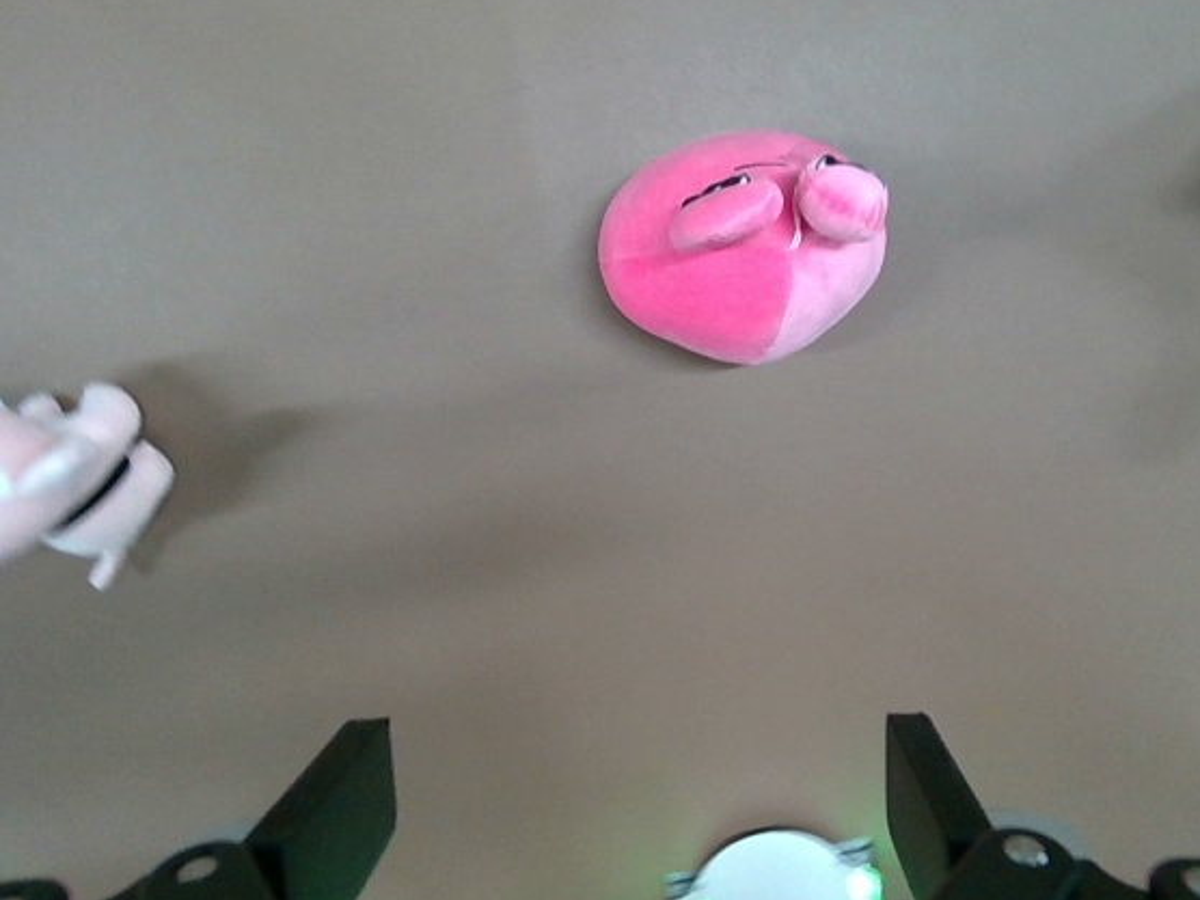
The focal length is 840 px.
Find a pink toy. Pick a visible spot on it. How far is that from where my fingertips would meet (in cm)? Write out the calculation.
Where the fingertips would meet: pixel (641, 728), depth ≈ 16.4 cm
Pink toy: pixel (741, 242), depth ≈ 50.9 cm
Forward = object depth − fingertip depth = 50.9 − 16.4 = 34.5 cm
Right of the fingertips ≈ 3.8 cm
Down from the fingertips ≈ -17.0 cm
Straight-line distance = √(forward² + right² + down²) = √(34.5² + 3.8² + (-17.0)²) = 38.6 cm
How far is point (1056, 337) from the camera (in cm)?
65.9
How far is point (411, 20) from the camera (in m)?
0.578
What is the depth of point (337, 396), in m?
0.631
